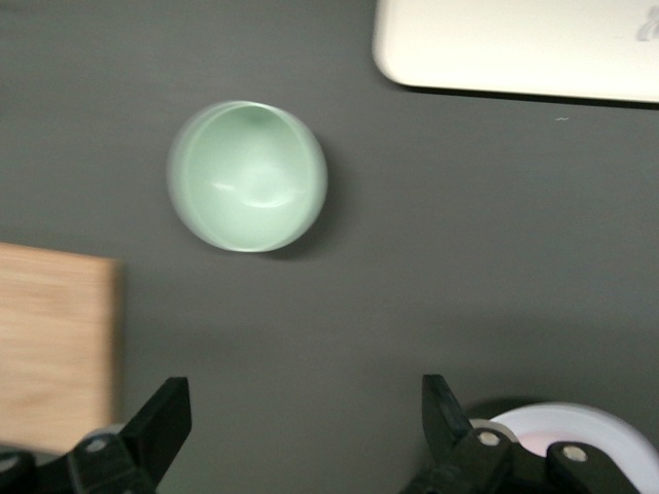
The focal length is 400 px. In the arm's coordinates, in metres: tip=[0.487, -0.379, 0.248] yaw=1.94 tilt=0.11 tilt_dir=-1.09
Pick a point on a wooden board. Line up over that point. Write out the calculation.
Wooden board: at (58, 295)
Spot straight below the gripper: (350, 286)
Offset right in the image: about -0.327 m
Offset up in the image: about -0.010 m
Image right, in the arm's axes = (cos(yaw), sin(yaw)) = (cos(1.94), sin(1.94)) = (-0.361, 0.933)
Image up, in the arm's axes = (-sin(yaw), cos(yaw)) = (-0.933, -0.361)
Move = offset right * image right + offset up * image up = -0.327 * (-0.361, 0.933) + (-0.010) * (-0.933, -0.361) = (0.127, -0.301) m
Goal = tip + move = (0.487, -0.379) + (0.127, -0.301) = (0.614, -0.680) m
Length of the move = sqrt(0.127^2 + (-0.301)^2) = 0.327 m
Lined up to begin with (within 0.02 m)? 0.327 >= 0.02, so no
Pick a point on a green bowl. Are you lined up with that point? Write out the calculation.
Green bowl: at (248, 170)
Spot straight below the gripper: (350, 286)
Offset right in the image: about -0.102 m
Offset up in the image: about 0.121 m
Image right, in the arm's axes = (cos(yaw), sin(yaw)) = (cos(1.94), sin(1.94)) = (-0.361, 0.933)
Image up, in the arm's axes = (-sin(yaw), cos(yaw)) = (-0.933, -0.361)
Move = offset right * image right + offset up * image up = -0.102 * (-0.361, 0.933) + 0.121 * (-0.933, -0.361) = (-0.076, -0.139) m
Goal = tip + move = (0.487, -0.379) + (-0.076, -0.139) = (0.411, -0.518) m
Length of the move = sqrt((-0.076)^2 + (-0.139)^2) = 0.158 m
Lined up (within 0.02 m)? 0.158 >= 0.02, so no
